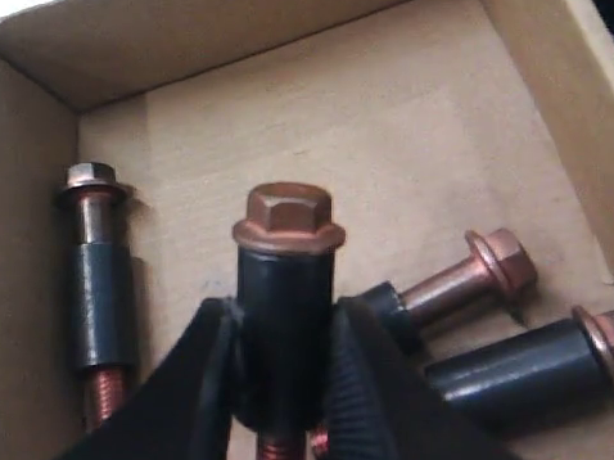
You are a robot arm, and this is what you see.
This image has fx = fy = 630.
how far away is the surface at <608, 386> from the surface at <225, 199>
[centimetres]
~10.6 cm
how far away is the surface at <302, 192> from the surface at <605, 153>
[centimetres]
~6.7 cm
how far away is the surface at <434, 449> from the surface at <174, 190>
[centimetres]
~13.2 cm
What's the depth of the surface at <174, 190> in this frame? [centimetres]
Maybe 18.9 cm.
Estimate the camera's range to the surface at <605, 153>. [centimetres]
That's 13.1 cm.
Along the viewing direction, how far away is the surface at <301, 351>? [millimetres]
Maybe 109 mm.
